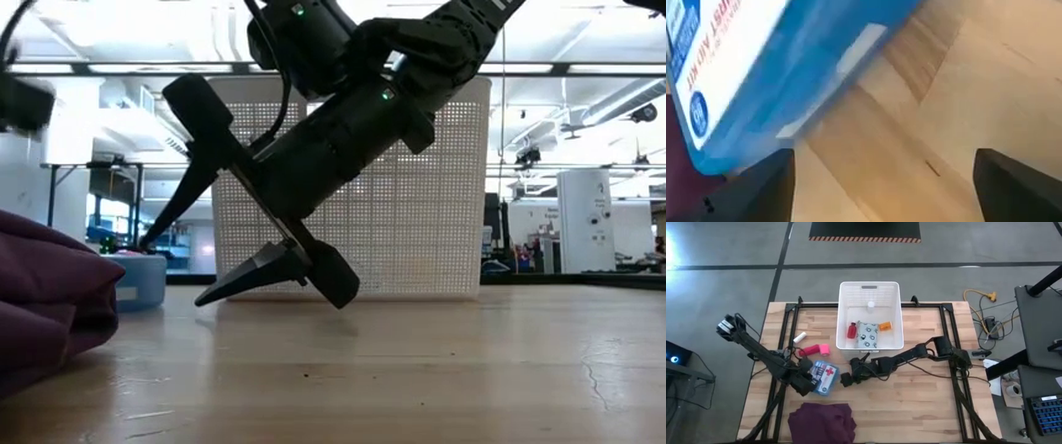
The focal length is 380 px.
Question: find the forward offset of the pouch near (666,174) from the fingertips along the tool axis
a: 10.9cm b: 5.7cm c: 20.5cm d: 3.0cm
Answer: a

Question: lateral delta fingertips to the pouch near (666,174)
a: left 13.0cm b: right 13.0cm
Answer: a

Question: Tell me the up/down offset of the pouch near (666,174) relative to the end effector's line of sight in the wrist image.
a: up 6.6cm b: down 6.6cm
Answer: b

